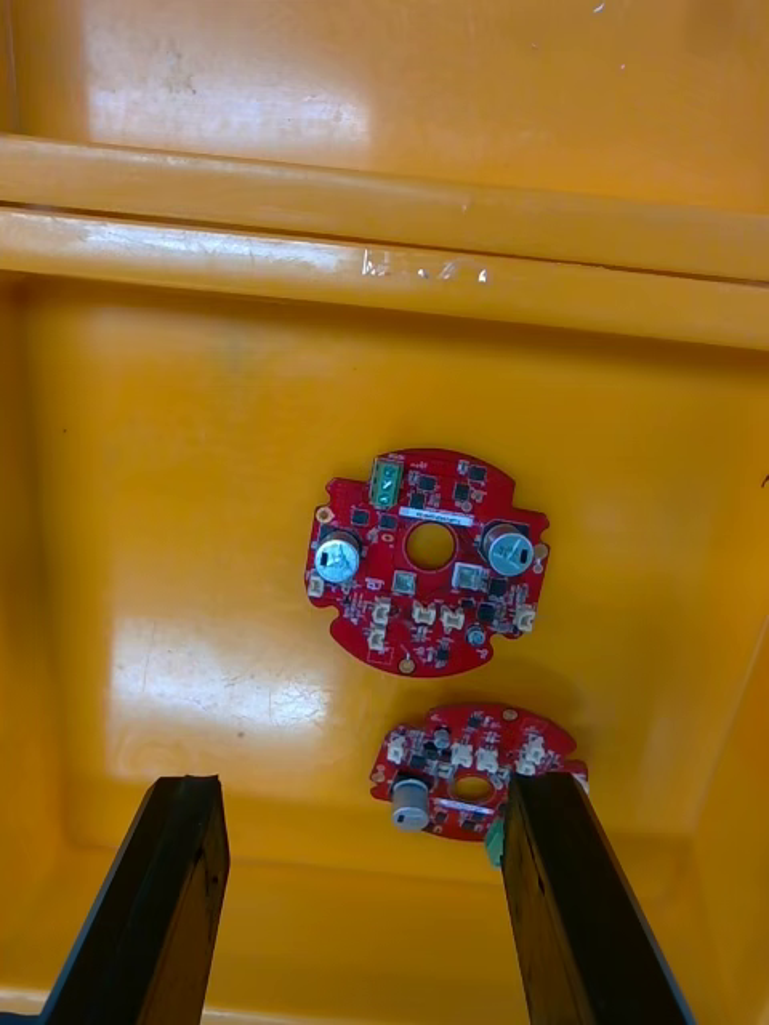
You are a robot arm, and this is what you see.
Is the circuit board at (359,553) less than 5 cm wide? Write 1 for yes and 0 for no.

0

where is the circuit board at (359,553) relative to the yellow bin at (207,273) in camera left/right, up/down, forward/back terms? In centimetres, please.

right: 3.8, down: 7.8, forward: 7.7

